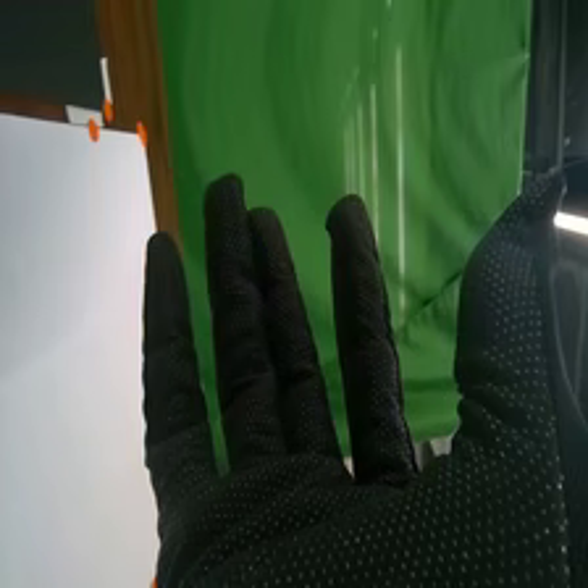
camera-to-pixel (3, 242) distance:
20.5 cm
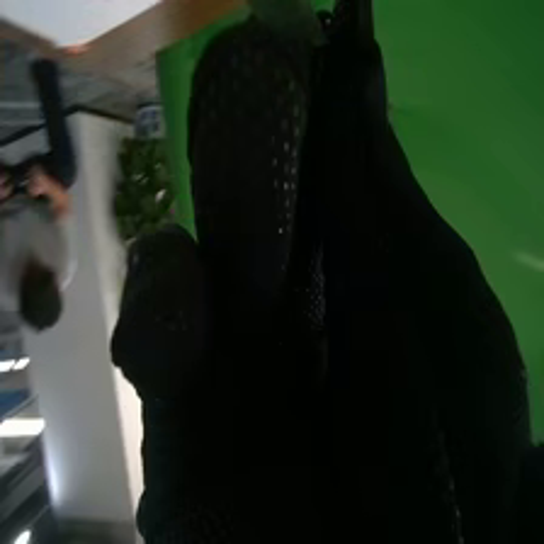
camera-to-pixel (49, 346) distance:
270.8 cm
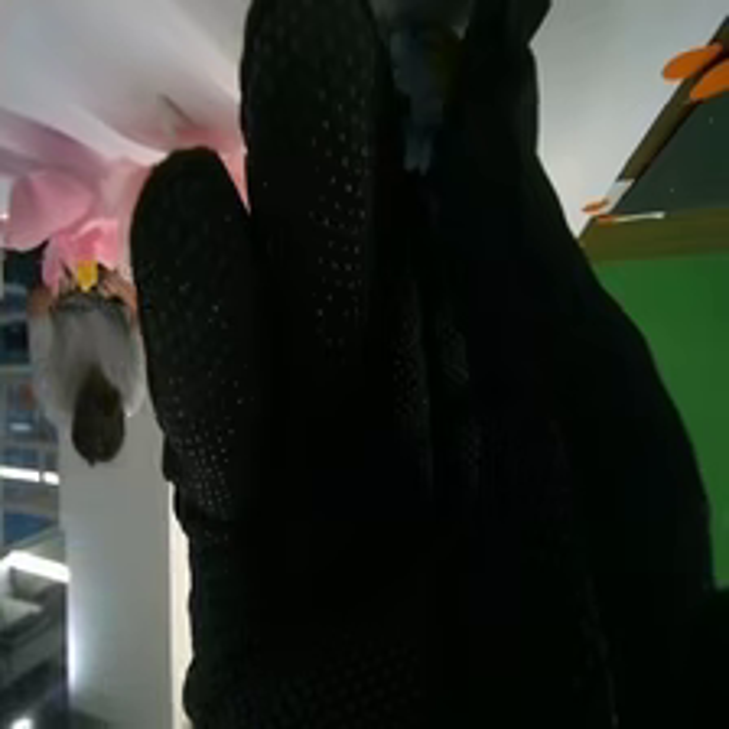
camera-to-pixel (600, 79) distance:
11.2 cm
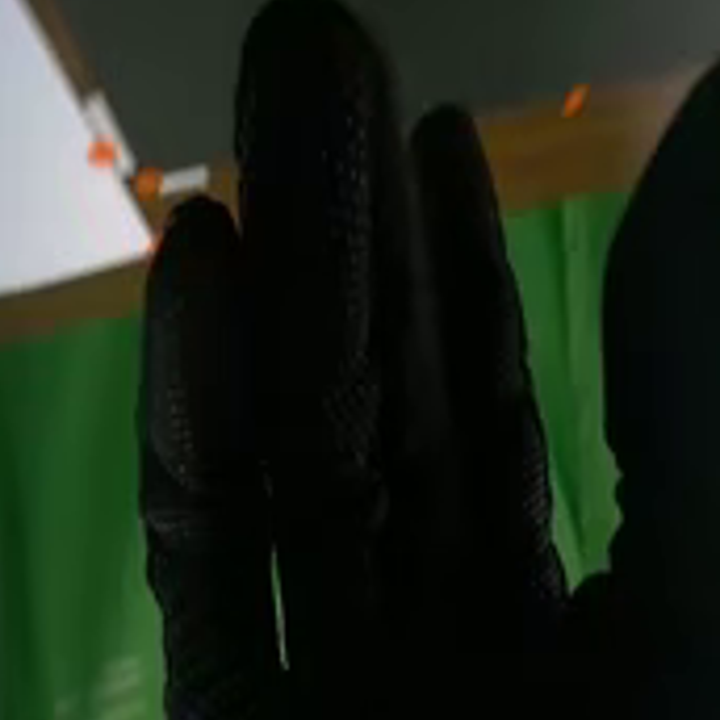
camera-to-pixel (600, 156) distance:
36.7 cm
